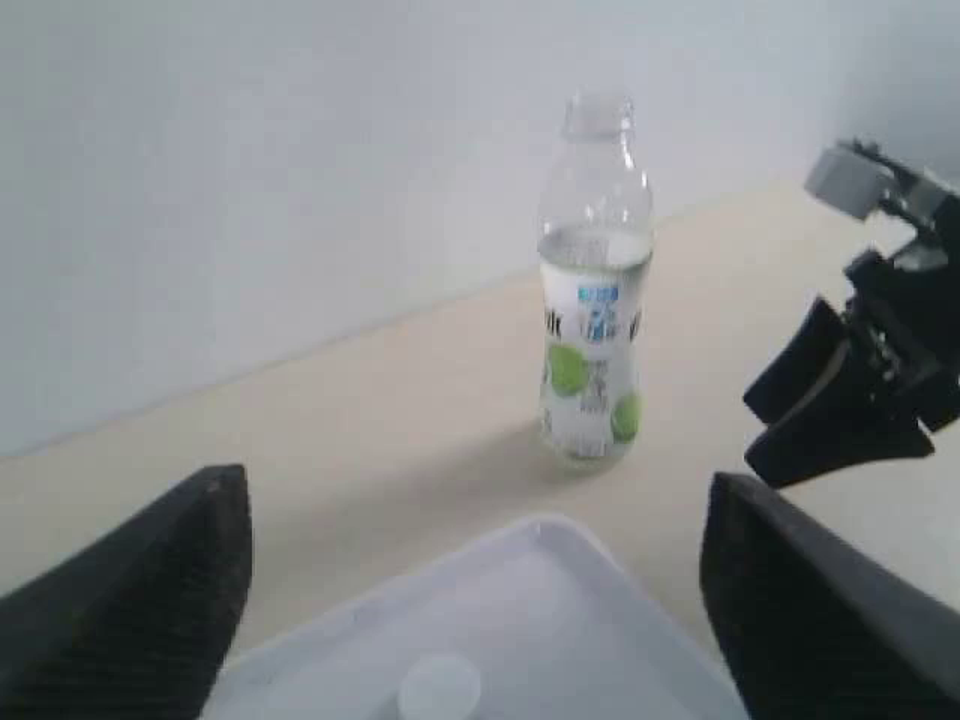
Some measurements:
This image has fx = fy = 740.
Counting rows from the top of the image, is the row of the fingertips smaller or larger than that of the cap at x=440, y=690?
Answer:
Smaller.
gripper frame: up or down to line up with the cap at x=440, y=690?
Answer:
Down.
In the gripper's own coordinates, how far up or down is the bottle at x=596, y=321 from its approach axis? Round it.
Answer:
Down: 6 cm.
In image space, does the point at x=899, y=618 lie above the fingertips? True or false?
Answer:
False.
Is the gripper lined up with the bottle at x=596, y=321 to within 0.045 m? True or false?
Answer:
False.
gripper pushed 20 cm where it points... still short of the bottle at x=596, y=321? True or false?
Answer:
True.
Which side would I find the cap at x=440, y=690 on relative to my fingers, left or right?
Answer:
Left.
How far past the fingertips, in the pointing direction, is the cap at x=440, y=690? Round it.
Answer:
16 cm.
